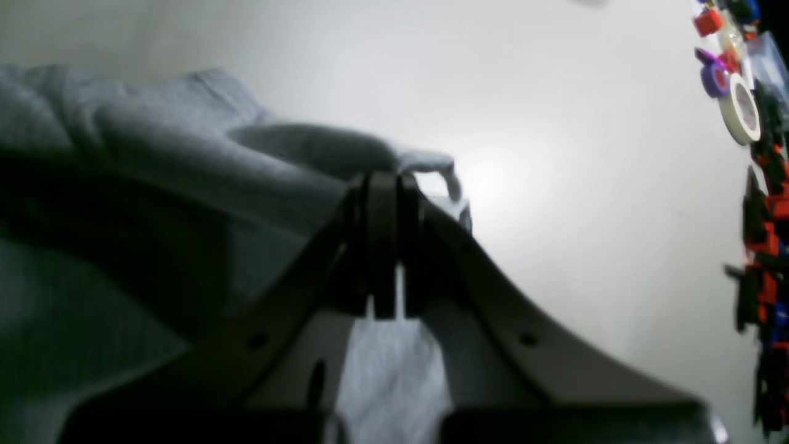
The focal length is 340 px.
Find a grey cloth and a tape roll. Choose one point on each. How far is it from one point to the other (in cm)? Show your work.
Grey cloth: pixel (171, 192), depth ≈ 14.9 cm
Tape roll: pixel (738, 103), depth ≈ 53.1 cm
Difference across the image ≈ 67.2 cm
Depth difference = 53.1 − 14.9 = 38.2 cm
Total distance = √(difference across the image² + depth difference²) = √(67.2² + 38.2²) = 77.3 cm
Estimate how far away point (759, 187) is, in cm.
53.8
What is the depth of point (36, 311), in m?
0.13
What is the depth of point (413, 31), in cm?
28.7
